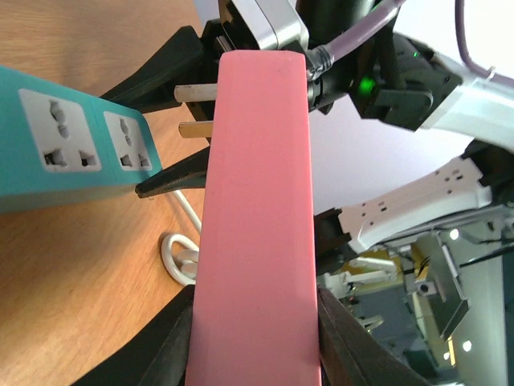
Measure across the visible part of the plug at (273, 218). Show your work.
Physical span ~ 3.1 cm
Edges: (202, 218), (313, 218)
Span in pixels = 313 - 202 = 111 px
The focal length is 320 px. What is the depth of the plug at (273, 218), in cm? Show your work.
Distance = focal length * physical span / span in pixels = 320 * 3.1 / 111 = 8.9 cm
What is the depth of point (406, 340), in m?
4.333
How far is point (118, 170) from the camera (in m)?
0.162
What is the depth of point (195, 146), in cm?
39.0
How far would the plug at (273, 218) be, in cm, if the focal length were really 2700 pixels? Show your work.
Distance = focal length * physical span / span in pixels = 2700 * 3.1 / 111 = 75.4 cm
